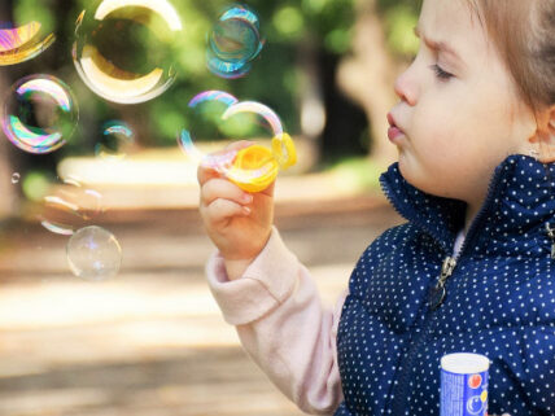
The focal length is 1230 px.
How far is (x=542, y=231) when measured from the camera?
171 cm

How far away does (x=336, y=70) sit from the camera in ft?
89.9

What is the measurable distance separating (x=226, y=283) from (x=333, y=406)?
27 centimetres

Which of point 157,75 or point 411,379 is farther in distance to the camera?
point 157,75

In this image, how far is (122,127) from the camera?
3.29m

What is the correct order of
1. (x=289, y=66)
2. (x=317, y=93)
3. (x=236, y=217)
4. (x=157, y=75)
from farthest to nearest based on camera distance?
(x=289, y=66)
(x=317, y=93)
(x=157, y=75)
(x=236, y=217)

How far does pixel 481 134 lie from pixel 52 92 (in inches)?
64.8

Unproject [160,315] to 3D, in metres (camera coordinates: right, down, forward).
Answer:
(-0.77, 0.70, 8.04)

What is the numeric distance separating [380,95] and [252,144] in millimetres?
17874

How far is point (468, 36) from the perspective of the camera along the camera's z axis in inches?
68.2

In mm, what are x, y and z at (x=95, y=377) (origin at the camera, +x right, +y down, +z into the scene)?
(-928, 866, 6251)

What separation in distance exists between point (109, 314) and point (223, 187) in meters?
6.26

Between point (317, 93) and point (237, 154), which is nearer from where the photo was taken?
point (237, 154)

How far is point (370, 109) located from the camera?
2039 cm

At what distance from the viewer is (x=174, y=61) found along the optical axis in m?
3.04

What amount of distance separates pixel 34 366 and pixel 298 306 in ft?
15.2

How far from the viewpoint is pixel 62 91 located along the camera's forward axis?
3.14 meters

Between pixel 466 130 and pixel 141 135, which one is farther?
pixel 141 135

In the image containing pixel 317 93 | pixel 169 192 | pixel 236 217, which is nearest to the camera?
pixel 236 217

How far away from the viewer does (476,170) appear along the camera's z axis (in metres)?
1.76

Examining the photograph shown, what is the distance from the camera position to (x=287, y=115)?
118 feet

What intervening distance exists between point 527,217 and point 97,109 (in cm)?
3207

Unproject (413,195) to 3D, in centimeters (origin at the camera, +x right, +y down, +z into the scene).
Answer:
(21, -2, 190)
